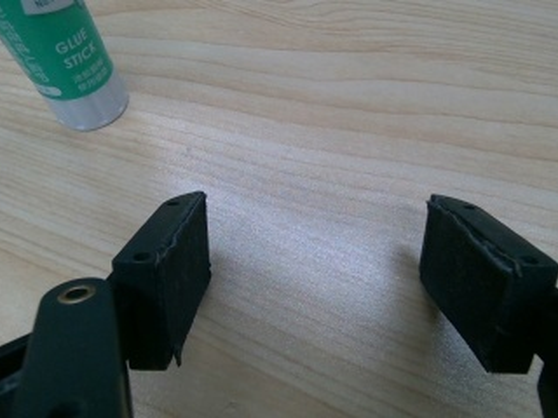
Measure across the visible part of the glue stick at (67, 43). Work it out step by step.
Real size ≈ 2.5 cm
Endpoints: (26, 73), (95, 23)
Apparent size = √((95 − 26)² + (73 − 23)²) = 85 px
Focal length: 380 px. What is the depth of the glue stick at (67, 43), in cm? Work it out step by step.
Depth = focal length × real size / apparent size = 380 × 2.5 / 85 = 11.2 cm
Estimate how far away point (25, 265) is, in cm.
10.6
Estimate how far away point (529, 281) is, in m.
0.061
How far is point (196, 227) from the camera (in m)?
0.084
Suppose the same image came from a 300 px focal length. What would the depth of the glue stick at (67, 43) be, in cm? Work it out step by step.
Depth = focal length × real size / apparent size = 300 × 2.5 / 85 = 8.8 cm
